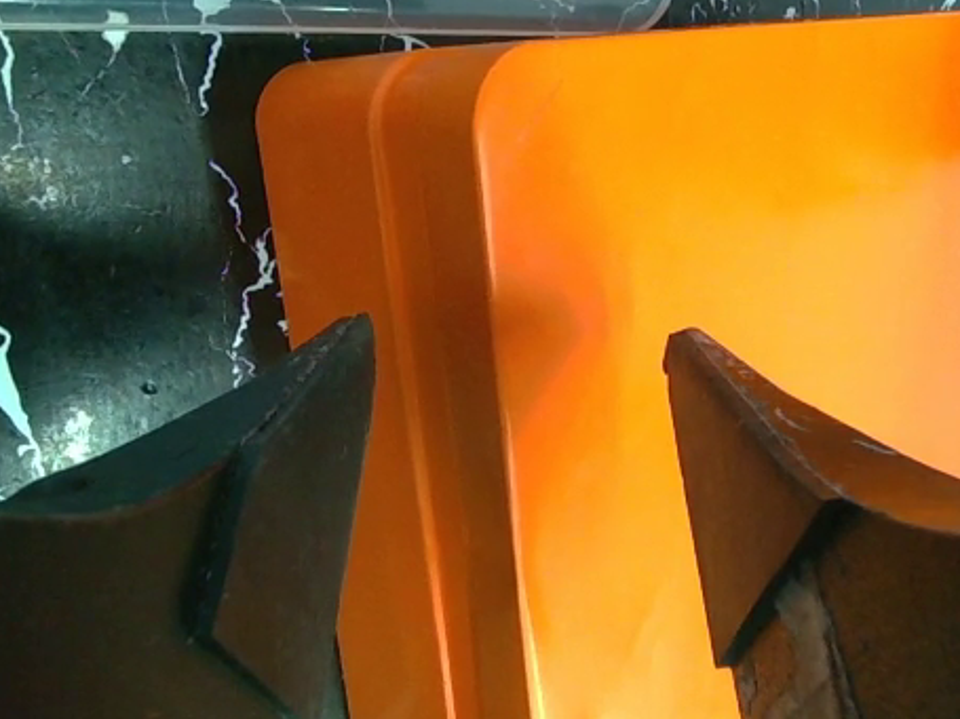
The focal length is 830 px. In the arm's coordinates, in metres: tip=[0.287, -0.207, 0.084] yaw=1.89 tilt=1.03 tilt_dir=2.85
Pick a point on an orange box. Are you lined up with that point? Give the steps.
Orange box: at (794, 190)
Where the gripper would land if lowered vertically: (526, 348)
Gap right in the picture ≈ 0.093 m
Gap up in the picture ≈ 0.027 m
Picture right, in the arm's axes = (cos(yaw), sin(yaw)) = (cos(1.89), sin(1.89)) = (-0.314, 0.949)
Picture up, in the arm's axes = (-sin(yaw), cos(yaw)) = (-0.949, -0.314)
Move = gap right × picture right + gap up × picture up = 0.093 × (-0.314, 0.949) + 0.027 × (-0.949, -0.314) = (-0.055, 0.080) m
New position = tip + move = (0.287, -0.207) + (-0.055, 0.080) = (0.232, -0.127) m
Length of the move = √((-0.055)² + 0.080²) = 0.097 m
Lined up (within 0.02 m)? 0.097 ≥ 0.02, so no
